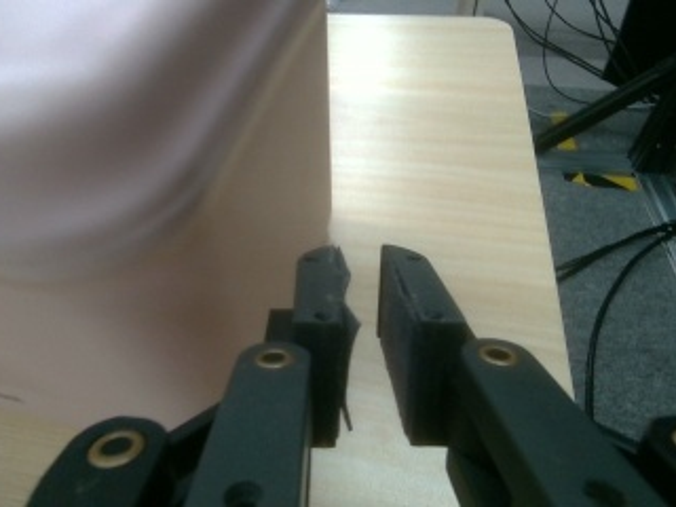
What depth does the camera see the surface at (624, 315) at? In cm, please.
about 91.9 cm
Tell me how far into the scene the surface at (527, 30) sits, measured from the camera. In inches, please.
about 65.7 in
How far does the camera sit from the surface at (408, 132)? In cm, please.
about 30.9 cm
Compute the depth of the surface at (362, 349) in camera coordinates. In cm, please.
about 20.3 cm
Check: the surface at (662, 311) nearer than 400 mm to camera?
no
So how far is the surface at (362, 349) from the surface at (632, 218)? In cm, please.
about 111.7 cm
